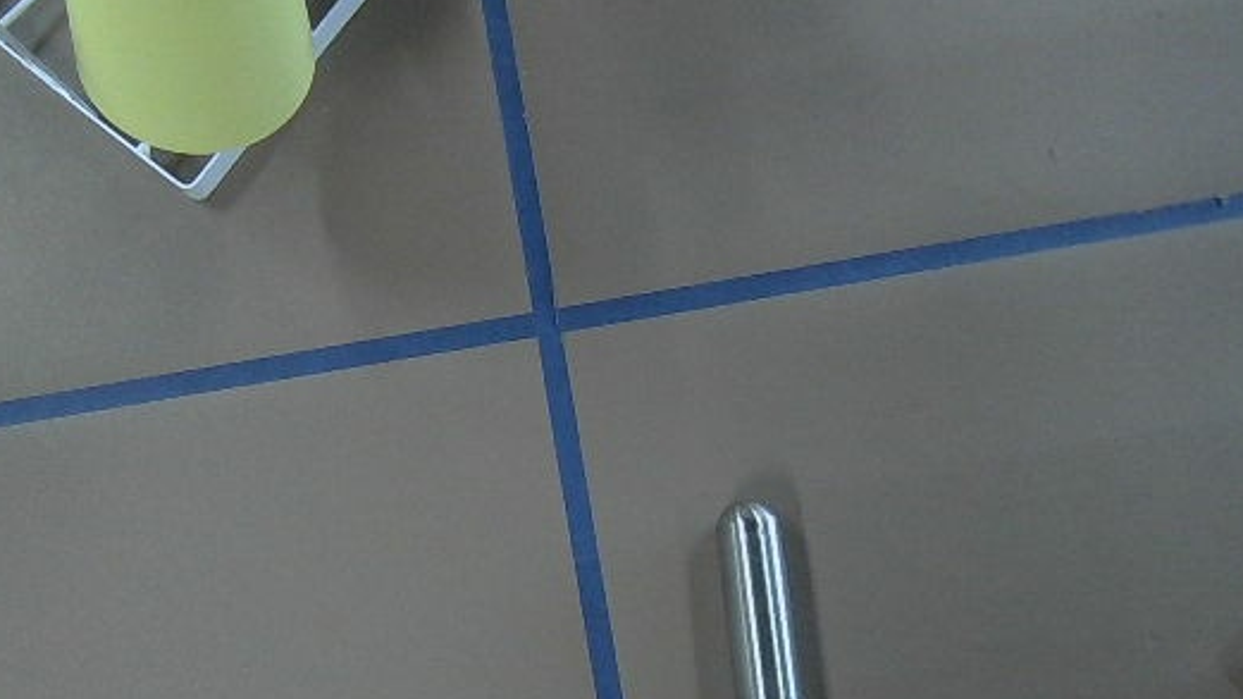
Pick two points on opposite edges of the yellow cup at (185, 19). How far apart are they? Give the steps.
Physical size ≈ 6.7 cm
Edges: (75, 38), (303, 0)
Apparent size = sqrt((303 - 75)^2 + (38 - 0)^2) = 231 px
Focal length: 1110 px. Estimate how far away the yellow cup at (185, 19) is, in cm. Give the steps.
Distance = focal length * physical size / apparent size = 1110 * 6.7 / 231 = 32.2 cm
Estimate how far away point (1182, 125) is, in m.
0.430
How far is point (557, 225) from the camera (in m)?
0.435
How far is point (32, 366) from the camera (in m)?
0.438
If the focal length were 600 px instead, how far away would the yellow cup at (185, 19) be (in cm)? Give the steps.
Distance = focal length * physical size / apparent size = 600 * 6.7 / 231 = 17.4 cm
